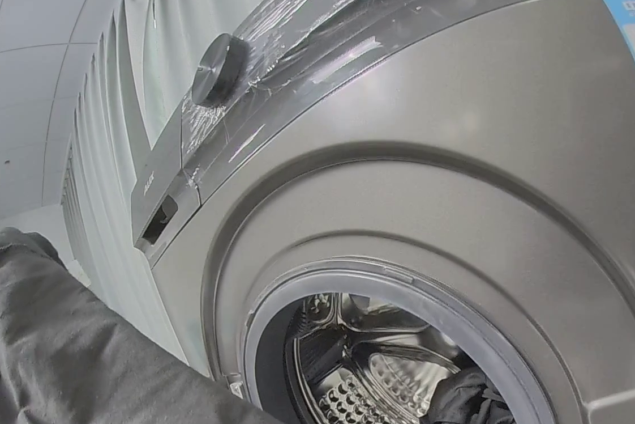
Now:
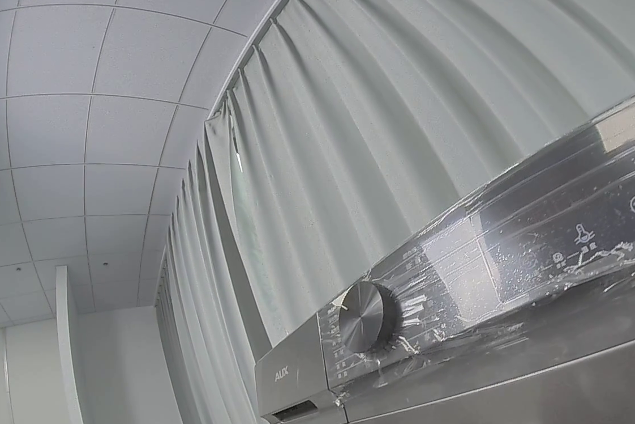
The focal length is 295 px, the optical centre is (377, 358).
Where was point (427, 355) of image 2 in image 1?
[266, 83]
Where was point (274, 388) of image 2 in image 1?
[143, 203]
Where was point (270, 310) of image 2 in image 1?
hidden
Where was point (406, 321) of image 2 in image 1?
[252, 61]
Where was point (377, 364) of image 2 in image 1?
[221, 114]
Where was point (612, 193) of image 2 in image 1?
out of view
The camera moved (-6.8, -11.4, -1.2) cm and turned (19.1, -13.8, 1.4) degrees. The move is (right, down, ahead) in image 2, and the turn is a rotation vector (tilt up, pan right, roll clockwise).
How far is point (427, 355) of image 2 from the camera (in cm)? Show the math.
In image 1: (266, 83)
Lens distortion: too large to triangulate
Depth ≈ 21.0 cm
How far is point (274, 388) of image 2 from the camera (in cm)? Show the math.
In image 1: (143, 203)
Lens distortion: too large to triangulate
Depth ≈ 39.3 cm
